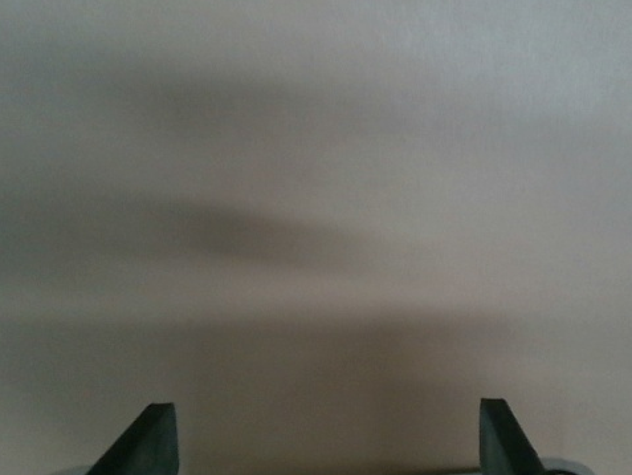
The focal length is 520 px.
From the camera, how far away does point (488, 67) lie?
29.4 centimetres

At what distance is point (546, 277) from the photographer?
0.334 meters

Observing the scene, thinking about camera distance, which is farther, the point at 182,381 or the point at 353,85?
the point at 182,381

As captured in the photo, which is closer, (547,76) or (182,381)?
(547,76)

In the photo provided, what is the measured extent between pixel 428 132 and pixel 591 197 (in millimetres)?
116

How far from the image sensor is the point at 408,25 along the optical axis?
0.288m

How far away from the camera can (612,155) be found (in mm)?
306

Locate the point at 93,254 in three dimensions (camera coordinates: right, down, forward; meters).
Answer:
(-0.140, 0.010, 0.339)

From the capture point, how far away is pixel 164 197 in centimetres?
32.6

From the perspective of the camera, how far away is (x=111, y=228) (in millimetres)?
333

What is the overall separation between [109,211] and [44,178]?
42mm

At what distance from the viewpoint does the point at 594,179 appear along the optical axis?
1.022ft

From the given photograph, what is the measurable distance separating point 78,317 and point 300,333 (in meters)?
0.145

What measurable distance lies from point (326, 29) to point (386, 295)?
0.171 m

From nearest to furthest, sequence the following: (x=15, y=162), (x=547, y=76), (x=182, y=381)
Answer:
(x=547, y=76), (x=15, y=162), (x=182, y=381)

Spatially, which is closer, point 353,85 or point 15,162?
point 353,85

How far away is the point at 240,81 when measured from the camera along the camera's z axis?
302 millimetres

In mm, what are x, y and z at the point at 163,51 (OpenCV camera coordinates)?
(-87, -107, 298)

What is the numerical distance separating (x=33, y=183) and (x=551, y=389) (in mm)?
372

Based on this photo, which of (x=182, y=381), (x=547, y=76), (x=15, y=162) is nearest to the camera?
(x=547, y=76)

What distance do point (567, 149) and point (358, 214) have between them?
13.8 centimetres

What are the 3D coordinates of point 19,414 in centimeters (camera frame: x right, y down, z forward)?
(-20.5, 12.2, 37.9)

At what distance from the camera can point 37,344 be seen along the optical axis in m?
0.361
